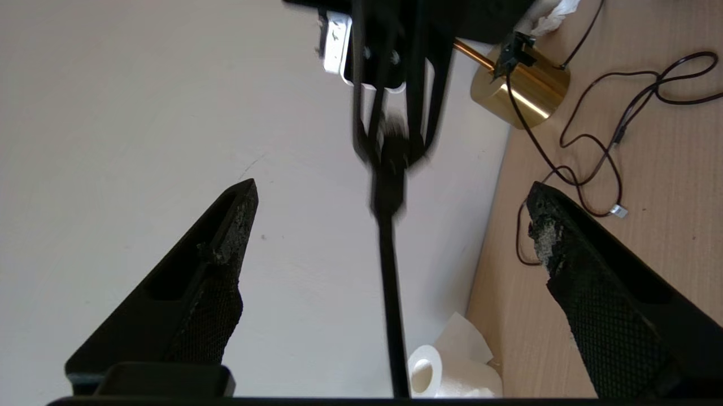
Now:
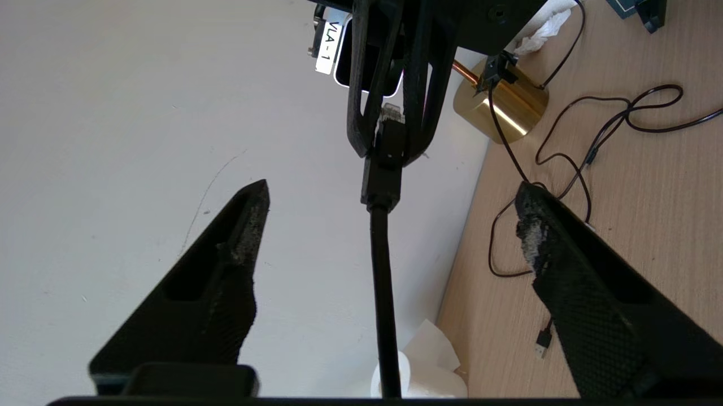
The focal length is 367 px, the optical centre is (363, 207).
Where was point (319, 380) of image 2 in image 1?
[352, 378]
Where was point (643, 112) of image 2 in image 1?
[674, 84]
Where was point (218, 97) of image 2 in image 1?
[235, 104]
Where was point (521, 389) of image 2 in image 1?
[558, 379]
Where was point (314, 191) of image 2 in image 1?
[334, 190]
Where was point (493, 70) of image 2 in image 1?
[509, 54]
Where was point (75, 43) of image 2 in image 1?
[98, 64]
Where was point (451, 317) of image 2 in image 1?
[480, 309]
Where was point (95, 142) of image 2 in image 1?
[122, 157]
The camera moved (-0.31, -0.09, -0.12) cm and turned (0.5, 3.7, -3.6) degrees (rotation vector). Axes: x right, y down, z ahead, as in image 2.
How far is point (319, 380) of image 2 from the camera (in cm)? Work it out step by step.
Same point in image 1: (352, 378)
Lens distortion: small
Without the rotation = (352, 378) rotated by (-0.5, -3.7, 3.6) degrees = (317, 381)
Parallax in x = 317 − 319 = -2 px, too small to triangulate
Estimated depth ≈ 49.9 cm
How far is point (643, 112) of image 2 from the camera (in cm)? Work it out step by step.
Same point in image 1: (674, 84)
Lens distortion: small
Without the rotation = (674, 84) rotated by (-0.5, -3.7, 3.6) degrees = (641, 112)
Parallax in x = 641 − 643 = -2 px, too small to triangulate
Estimated depth ≈ 45.0 cm
